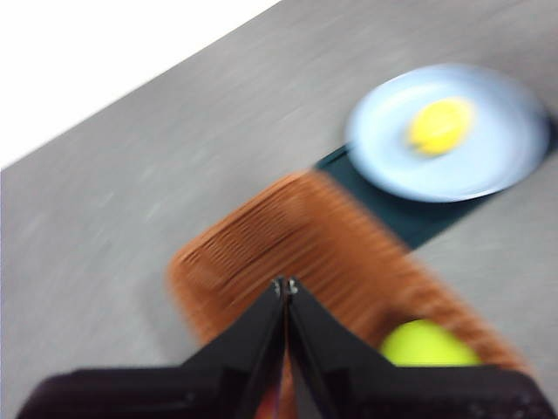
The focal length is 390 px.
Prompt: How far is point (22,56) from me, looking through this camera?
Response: about 0.575 meters

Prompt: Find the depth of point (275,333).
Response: about 0.102 meters

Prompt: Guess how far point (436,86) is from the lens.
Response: about 0.526 meters

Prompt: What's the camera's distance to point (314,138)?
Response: about 0.537 meters

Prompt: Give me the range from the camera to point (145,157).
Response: about 0.602 meters

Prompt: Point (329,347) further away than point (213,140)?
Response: no

